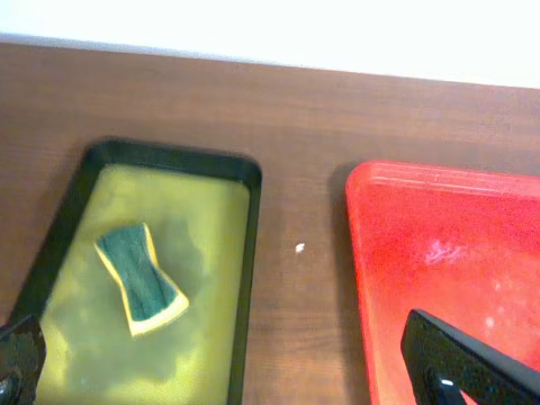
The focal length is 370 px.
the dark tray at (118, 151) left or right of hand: Left.
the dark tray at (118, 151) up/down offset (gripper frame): Down by 0.056 metres.
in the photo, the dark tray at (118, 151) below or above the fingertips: Above.
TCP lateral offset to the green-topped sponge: Left by 0.058 metres.
